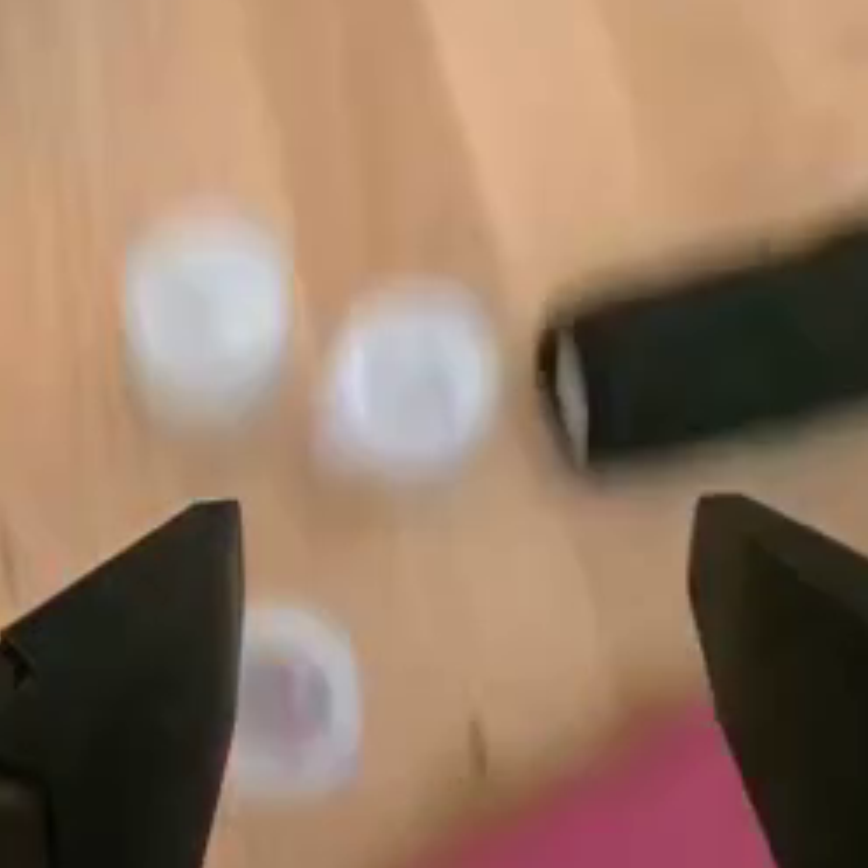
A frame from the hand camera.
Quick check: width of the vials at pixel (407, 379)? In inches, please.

1.6 inches

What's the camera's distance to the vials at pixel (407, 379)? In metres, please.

0.267 metres

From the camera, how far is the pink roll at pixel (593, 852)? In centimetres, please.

23.7 centimetres

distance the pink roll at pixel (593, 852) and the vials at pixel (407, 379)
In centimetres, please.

11.0 centimetres

